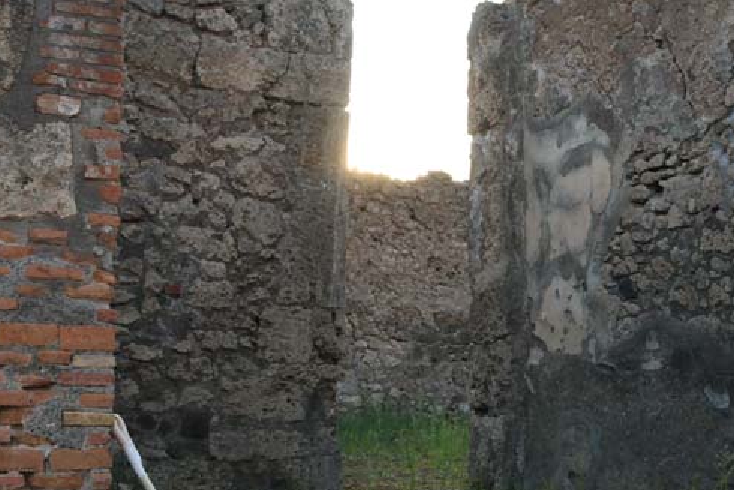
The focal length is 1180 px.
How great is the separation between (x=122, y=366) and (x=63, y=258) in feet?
8.56

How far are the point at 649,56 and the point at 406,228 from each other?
782 cm

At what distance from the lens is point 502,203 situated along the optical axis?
7180 mm

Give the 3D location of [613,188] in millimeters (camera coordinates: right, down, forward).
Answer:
(1331, -309, 6277)

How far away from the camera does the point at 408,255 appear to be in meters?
13.8

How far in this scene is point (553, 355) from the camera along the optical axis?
657 centimetres

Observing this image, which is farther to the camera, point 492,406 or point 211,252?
point 492,406

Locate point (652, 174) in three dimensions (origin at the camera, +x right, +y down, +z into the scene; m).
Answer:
(1.48, -0.37, 6.03)

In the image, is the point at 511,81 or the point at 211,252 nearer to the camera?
the point at 211,252

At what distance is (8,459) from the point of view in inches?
120

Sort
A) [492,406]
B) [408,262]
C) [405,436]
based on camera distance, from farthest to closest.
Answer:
[408,262] → [405,436] → [492,406]

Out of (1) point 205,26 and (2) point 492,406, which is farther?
(2) point 492,406

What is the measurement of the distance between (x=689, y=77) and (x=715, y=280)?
107cm

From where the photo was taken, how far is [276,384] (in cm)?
598

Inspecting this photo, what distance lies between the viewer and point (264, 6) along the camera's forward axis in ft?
20.1

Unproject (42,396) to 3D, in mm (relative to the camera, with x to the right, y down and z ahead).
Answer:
(-827, 391, 3110)

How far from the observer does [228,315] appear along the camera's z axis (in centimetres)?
592

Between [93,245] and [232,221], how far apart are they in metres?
2.74

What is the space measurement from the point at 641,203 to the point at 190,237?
91.0 inches

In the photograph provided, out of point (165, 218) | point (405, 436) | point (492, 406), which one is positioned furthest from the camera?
point (405, 436)

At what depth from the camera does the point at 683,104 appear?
19.3 ft

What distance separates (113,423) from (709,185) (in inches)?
137

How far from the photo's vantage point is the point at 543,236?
6.77 metres
